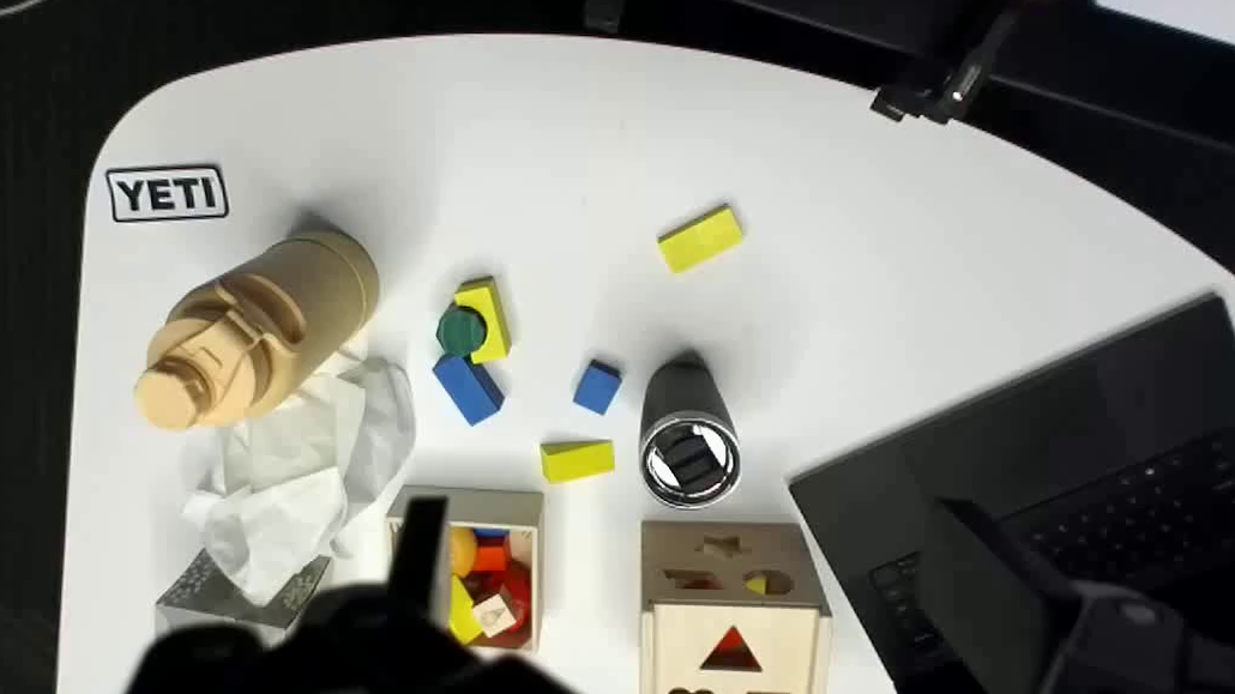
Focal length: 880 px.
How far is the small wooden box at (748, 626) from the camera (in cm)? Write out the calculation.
Physical size ~ 13.8 cm
Opposite edges: (642, 626), (830, 626)
Apparent size = 830 - 642 = 188 px
Distance = focal length * physical size / apparent size = 880 * 13.8 / 188 = 64.6 cm
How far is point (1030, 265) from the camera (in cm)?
65.8
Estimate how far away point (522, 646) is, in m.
0.777
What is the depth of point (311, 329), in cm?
60.4
